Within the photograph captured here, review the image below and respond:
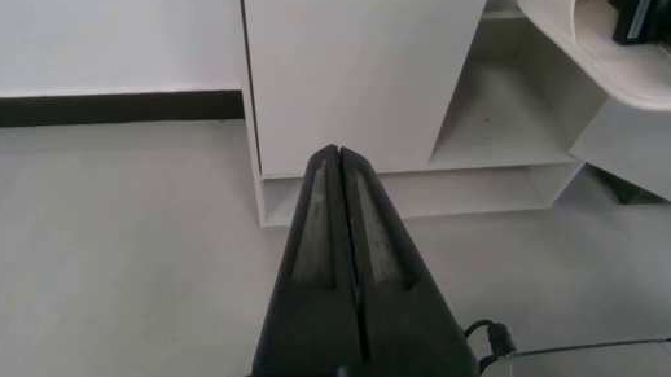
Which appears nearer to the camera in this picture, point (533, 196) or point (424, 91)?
point (424, 91)

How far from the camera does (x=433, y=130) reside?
20.37 inches

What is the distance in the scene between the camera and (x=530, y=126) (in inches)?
24.55

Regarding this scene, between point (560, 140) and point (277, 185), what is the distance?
402 mm

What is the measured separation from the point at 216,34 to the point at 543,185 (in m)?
0.551

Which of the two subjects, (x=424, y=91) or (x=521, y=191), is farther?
(x=521, y=191)

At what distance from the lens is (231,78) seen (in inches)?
27.78

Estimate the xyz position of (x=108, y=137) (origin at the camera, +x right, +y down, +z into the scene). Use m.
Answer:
(-0.393, -0.087, 0.701)

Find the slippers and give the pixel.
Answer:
(597, 25)

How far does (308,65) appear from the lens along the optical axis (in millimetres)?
424

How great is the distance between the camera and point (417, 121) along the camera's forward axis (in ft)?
1.652

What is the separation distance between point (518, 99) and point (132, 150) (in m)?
0.624

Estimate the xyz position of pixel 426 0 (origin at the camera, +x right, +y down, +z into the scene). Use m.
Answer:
(0.083, -0.172, 0.389)

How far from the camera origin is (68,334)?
0.503 m

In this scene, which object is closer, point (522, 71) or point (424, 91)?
point (424, 91)

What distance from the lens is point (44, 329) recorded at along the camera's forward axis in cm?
50.4

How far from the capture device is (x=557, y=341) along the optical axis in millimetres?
556

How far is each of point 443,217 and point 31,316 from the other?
1.913ft
